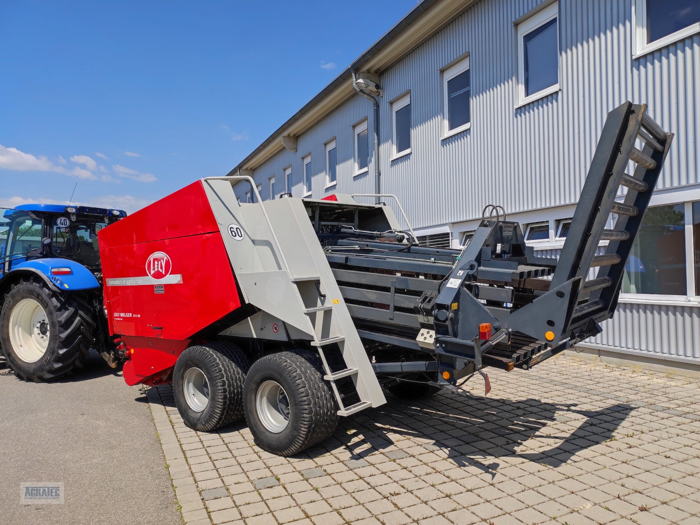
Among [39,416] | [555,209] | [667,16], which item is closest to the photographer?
[39,416]

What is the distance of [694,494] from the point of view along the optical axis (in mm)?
3172

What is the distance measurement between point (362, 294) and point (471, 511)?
1.76 m

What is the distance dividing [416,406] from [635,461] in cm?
204

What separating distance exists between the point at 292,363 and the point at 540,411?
2.67m

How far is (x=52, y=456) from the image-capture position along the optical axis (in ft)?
13.1

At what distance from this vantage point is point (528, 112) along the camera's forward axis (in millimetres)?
7895

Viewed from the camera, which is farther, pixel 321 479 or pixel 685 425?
pixel 685 425

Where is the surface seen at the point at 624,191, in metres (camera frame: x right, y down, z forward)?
(3.70, -0.95, 6.70)

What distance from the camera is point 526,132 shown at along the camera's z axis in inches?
312

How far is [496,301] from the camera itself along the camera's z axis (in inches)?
152

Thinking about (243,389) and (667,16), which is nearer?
(243,389)

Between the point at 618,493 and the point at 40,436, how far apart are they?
4694 mm

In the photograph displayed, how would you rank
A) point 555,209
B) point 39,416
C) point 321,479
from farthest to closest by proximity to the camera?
1. point 555,209
2. point 39,416
3. point 321,479

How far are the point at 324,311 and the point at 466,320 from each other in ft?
3.85

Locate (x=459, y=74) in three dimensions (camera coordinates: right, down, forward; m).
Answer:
(2.08, -3.56, 9.41)

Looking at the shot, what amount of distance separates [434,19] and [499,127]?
2672mm

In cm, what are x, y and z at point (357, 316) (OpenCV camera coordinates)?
(6, 45, 414)

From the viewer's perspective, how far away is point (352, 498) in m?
3.21

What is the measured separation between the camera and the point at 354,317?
4266 millimetres

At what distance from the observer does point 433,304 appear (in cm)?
350

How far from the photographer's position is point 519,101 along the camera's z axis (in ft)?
26.3

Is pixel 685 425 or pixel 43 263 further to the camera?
pixel 43 263
